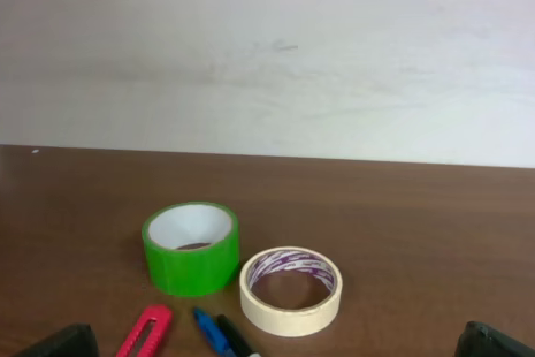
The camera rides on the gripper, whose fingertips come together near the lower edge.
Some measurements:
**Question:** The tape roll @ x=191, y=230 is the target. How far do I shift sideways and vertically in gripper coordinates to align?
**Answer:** Shift 9.3 centimetres to the left and 12.1 centimetres down.

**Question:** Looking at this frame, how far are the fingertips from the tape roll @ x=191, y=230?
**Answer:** 30.9 centimetres from the fingertips.

